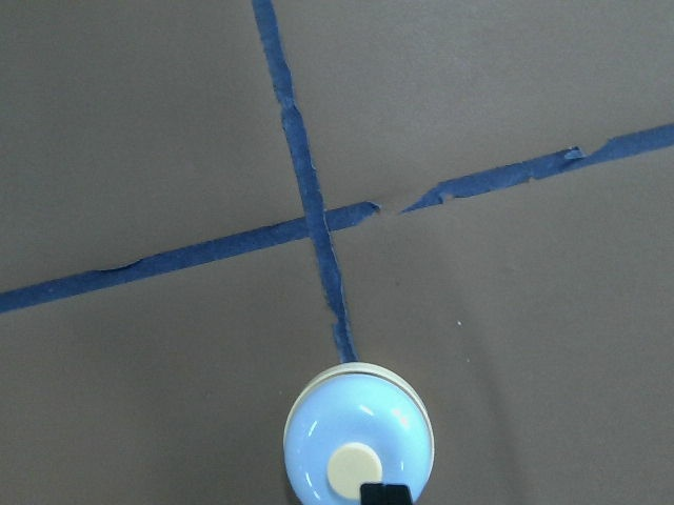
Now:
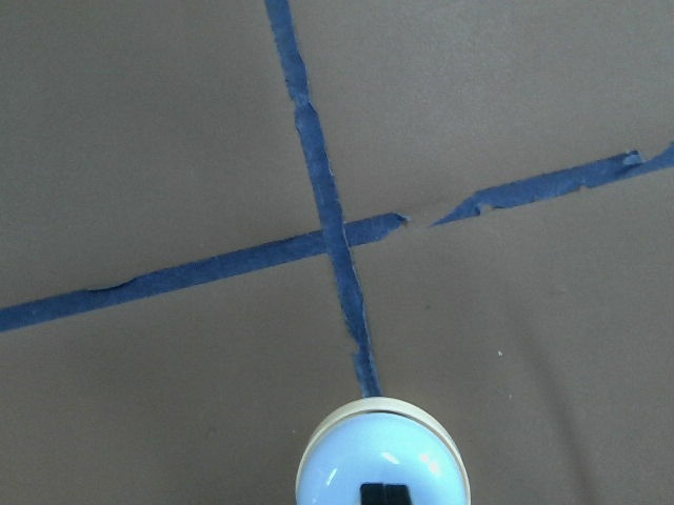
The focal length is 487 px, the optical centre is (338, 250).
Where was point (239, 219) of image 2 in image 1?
[232, 207]
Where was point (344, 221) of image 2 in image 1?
[325, 209]
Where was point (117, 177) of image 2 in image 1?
[124, 171]
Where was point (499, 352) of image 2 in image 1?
[459, 322]
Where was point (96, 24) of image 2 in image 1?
[104, 35]
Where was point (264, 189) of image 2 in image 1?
[254, 182]
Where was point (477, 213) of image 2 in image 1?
[440, 201]
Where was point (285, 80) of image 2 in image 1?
[273, 85]
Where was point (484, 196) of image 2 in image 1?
[446, 186]
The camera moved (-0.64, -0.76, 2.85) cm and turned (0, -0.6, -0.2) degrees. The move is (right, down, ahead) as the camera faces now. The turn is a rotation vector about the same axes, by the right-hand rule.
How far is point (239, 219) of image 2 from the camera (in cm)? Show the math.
Match in image 1: (232, 207)
Lens distortion: small
Corrected for the turn = (232, 207) rotated by (0, 0.6, 0.2) degrees = (237, 207)
Parallax in y = 207 - 219 = -12 px
Pixels from centre = 207 - 250 = -43 px
Depth = (focal length * move down - pixels from centre * move ahead) / parallax = (487 * (-0.76) - (-43) * 2.85) / (-12) = (-370.12 - (-122.55)) / (-12) = -247.57 / (-12) = 20.6 cm
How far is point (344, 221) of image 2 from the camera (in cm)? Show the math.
Match in image 1: (325, 209)
Lens distortion: small
Corrected for the turn = (325, 209) rotated by (0, 0.6, 0.2) degrees = (330, 209)
Parallax in x = 330 - 344 = -14 px
Pixels from centre = 330 - 338 = -8 px
Depth = (focal length * move right - pixels from centre * move ahead) / parallax = (487 * (-0.64) - (-8) * 2.85) / (-14) = (-311.68 - (-22.8)) / (-14) = -288.88 / (-14) = 20.6 cm
